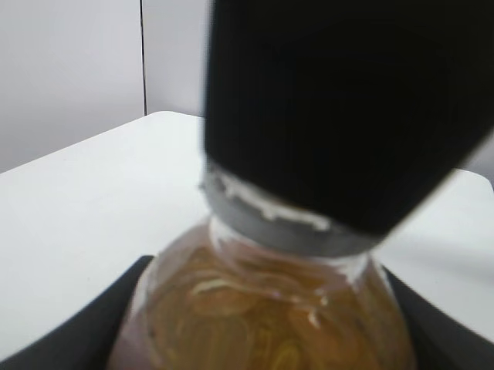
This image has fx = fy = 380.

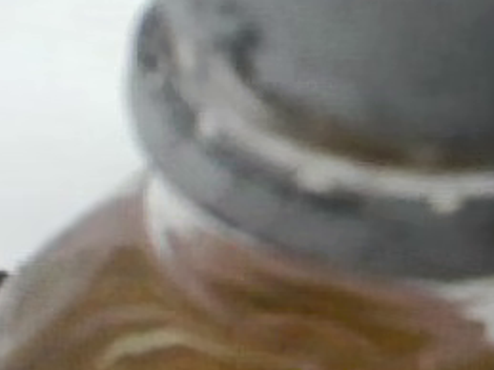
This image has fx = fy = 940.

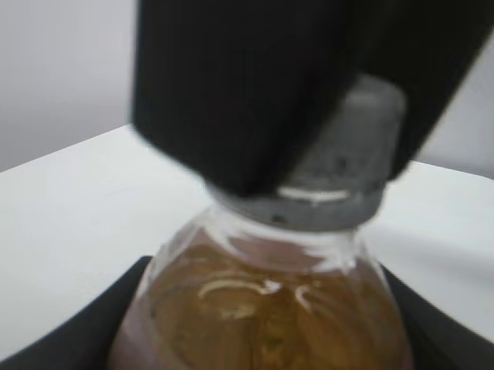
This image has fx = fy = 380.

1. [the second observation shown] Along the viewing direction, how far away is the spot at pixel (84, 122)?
46.7 centimetres
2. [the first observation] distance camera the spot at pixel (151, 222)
40.6 centimetres
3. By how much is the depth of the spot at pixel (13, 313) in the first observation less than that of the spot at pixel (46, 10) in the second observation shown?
30.5 centimetres
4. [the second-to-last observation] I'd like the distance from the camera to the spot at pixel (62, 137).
45.2 centimetres
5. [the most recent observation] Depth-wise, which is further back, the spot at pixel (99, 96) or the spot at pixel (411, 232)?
The spot at pixel (99, 96)
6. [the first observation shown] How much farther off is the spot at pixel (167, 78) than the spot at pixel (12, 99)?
21.5 centimetres
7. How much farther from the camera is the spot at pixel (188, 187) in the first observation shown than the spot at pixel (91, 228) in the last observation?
11.1 centimetres
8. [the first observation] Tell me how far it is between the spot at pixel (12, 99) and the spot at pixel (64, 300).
41.0 centimetres
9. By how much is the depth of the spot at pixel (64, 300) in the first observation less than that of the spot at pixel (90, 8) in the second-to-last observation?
29.8 centimetres
